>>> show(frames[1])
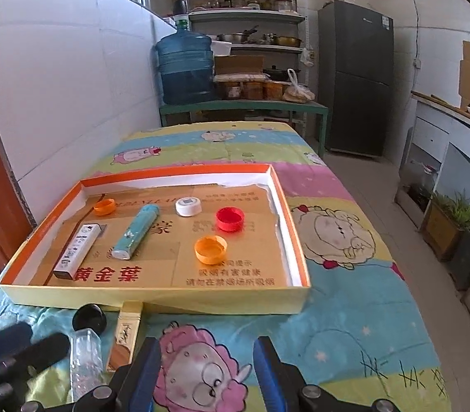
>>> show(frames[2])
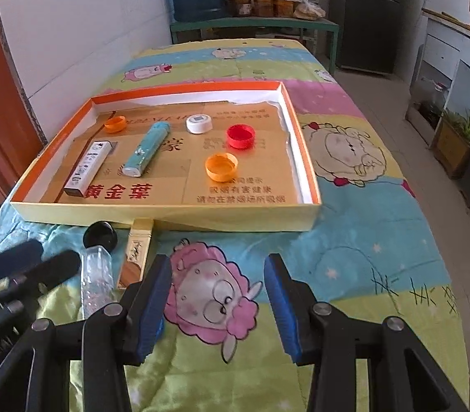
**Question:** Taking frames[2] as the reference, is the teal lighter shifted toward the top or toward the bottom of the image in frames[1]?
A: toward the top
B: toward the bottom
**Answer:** B

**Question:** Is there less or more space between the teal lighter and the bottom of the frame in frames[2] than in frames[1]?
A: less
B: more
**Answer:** B

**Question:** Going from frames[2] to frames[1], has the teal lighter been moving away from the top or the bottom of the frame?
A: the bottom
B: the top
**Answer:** B

